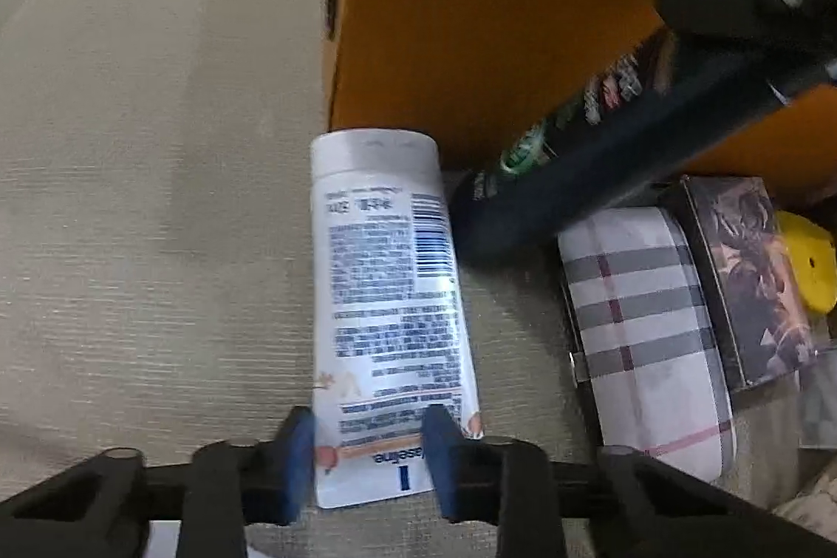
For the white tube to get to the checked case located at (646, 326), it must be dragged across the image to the right.
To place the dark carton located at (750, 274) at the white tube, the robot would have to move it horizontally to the left in the image.
